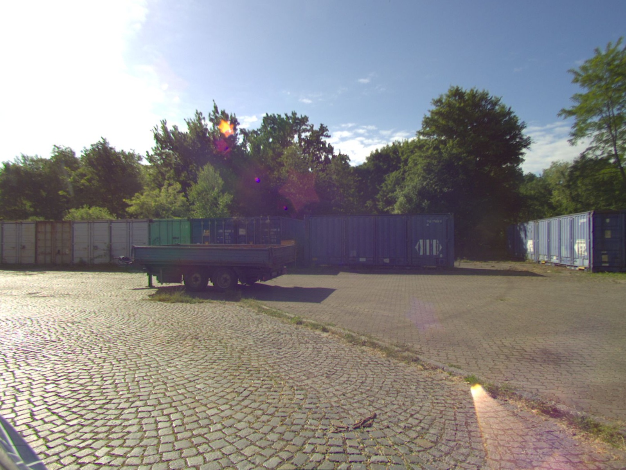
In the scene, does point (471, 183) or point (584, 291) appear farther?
point (471, 183)

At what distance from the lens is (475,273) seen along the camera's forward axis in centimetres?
1597

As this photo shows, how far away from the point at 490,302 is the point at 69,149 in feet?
183

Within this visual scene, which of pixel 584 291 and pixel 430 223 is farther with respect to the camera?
pixel 430 223

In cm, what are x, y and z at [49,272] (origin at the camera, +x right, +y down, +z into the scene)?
(-1300, 178, 1928)

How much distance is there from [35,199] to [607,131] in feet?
197

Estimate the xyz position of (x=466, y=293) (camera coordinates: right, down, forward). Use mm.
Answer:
(4195, 1556, 10635)

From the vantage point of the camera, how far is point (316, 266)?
19.3 m

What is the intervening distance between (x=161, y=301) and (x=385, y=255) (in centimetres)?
1126

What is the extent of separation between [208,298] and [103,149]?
40.8 metres

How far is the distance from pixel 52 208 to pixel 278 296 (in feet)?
162

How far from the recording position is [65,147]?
164 feet

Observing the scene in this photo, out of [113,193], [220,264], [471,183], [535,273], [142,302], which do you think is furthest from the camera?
[113,193]

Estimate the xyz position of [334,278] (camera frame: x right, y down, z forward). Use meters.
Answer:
(0.84, 1.62, 14.98)

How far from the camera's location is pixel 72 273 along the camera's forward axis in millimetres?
18425

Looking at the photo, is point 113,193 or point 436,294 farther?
point 113,193

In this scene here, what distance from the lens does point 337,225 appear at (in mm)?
19155

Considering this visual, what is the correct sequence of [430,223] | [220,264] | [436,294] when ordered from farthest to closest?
[430,223] > [220,264] > [436,294]

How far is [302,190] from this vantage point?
42964mm

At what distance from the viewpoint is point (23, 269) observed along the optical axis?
68.2 ft

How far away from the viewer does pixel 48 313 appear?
8.08 metres

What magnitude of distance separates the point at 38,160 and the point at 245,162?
2830 cm

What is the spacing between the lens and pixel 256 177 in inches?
1524
